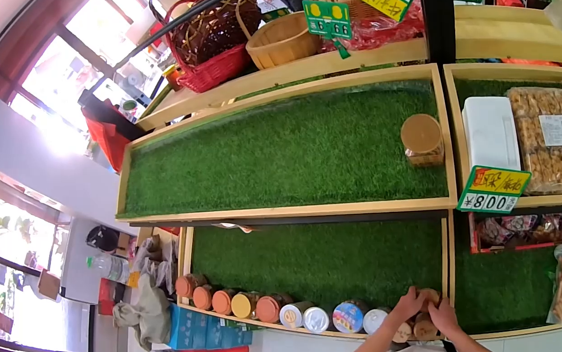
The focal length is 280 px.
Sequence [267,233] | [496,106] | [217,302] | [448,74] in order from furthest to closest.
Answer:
[267,233] → [217,302] → [448,74] → [496,106]

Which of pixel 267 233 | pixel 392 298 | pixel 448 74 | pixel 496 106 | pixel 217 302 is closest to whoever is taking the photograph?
pixel 496 106

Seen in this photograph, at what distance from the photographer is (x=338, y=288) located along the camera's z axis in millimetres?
905

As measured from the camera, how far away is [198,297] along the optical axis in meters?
1.02

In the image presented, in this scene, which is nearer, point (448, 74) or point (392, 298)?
point (448, 74)

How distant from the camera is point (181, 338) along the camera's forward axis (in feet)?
3.76

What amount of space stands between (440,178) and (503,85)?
295 millimetres

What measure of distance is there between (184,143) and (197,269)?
62.5 centimetres

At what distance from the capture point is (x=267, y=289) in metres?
1.03

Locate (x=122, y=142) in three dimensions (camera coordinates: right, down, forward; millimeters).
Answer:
(-693, -160, 1058)

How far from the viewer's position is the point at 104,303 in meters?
2.50

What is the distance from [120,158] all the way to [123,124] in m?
0.19

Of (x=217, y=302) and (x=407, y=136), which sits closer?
(x=407, y=136)

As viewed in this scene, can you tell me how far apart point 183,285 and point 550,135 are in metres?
1.33

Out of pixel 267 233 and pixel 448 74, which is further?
pixel 267 233

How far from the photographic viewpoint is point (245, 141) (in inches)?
30.67

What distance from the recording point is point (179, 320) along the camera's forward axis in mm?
1183

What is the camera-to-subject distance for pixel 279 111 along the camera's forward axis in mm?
739

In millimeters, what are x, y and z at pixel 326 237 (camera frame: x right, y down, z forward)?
(162, 222, 978)

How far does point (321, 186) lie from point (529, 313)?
2.670 ft

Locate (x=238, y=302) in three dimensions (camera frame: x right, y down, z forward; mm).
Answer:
(-166, 446, 919)

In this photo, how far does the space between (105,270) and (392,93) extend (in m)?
2.64

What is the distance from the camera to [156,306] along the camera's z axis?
1.12 meters
